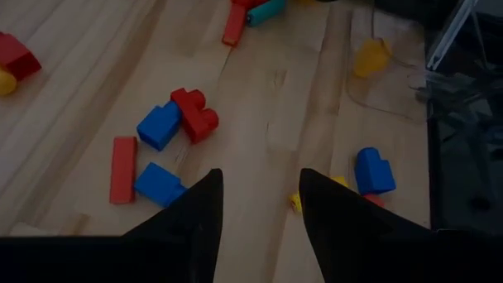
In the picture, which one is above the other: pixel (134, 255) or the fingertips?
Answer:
the fingertips
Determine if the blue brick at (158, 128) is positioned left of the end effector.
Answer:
yes
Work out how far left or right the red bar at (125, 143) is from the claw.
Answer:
left 14.4 centimetres
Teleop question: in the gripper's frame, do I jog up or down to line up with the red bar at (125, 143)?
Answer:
down
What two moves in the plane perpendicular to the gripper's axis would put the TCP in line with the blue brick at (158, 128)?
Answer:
left 10.4 centimetres, then down 4.1 centimetres
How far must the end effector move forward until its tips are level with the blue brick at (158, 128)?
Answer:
19.3 centimetres
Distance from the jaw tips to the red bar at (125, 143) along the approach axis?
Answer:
19.1 centimetres
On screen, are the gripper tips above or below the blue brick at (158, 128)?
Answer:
below
